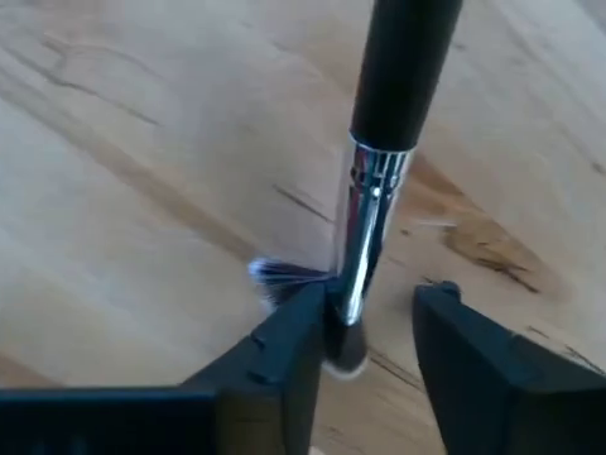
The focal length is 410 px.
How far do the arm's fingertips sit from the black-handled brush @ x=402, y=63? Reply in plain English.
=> Approximately 63 mm.
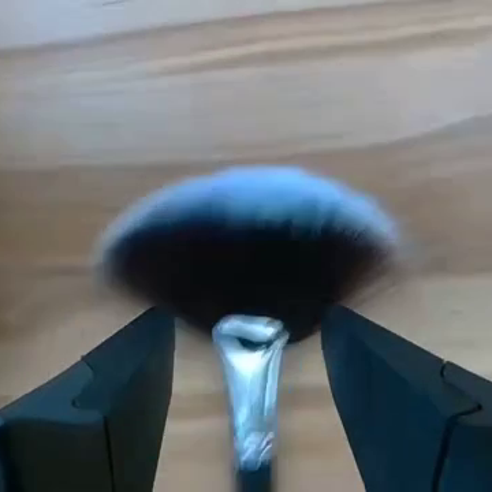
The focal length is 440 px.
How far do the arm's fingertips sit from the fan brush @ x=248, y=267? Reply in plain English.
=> Approximately 16 mm.
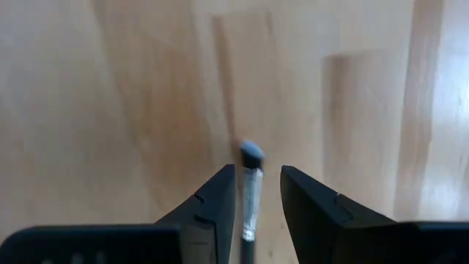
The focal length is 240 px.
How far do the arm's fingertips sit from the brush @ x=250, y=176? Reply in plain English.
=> Approximately 13 mm.
